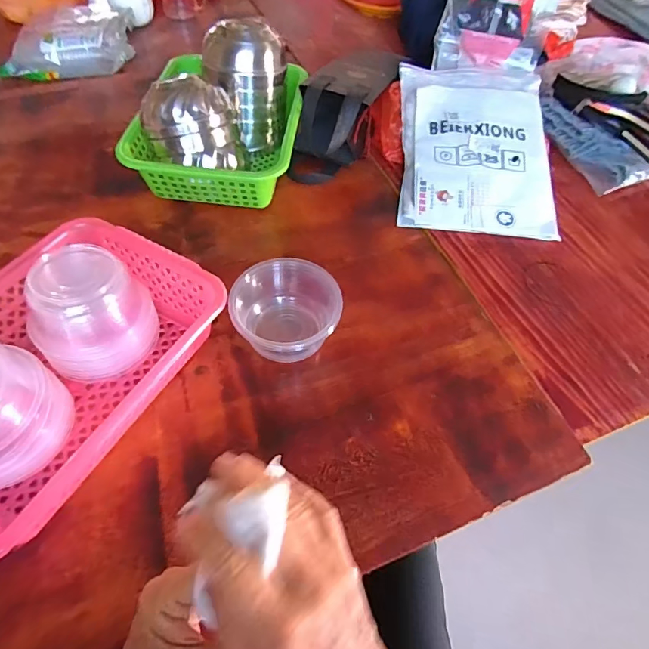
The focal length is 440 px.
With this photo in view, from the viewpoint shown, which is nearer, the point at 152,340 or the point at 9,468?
the point at 9,468

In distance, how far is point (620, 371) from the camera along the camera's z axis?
20.04 inches

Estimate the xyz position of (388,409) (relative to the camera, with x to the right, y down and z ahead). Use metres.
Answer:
(0.068, 0.090, 0.464)

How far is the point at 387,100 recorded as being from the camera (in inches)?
27.52

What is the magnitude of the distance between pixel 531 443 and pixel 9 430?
19.10 inches

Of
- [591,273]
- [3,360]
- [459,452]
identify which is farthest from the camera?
[591,273]

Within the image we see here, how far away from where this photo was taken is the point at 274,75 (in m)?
0.641

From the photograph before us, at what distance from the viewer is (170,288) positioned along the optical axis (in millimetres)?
489

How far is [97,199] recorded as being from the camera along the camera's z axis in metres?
0.634

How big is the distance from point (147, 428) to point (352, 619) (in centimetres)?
28.6

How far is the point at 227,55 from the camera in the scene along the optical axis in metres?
0.620

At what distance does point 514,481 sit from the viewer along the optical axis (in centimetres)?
43.1

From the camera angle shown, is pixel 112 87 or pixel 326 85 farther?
pixel 112 87

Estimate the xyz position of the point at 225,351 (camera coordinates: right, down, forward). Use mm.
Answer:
(-110, 30, 490)

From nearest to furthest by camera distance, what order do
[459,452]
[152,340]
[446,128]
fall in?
[459,452]
[152,340]
[446,128]

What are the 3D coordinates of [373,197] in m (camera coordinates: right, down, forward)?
(0.073, -0.188, 0.652)

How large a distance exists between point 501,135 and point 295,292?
1.410 feet

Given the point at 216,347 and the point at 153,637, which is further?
the point at 216,347

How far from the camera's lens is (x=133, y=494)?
399mm

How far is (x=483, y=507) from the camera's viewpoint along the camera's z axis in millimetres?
411

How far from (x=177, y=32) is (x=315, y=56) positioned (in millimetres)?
353

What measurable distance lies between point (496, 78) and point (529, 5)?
4.38 inches

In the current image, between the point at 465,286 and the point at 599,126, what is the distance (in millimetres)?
423
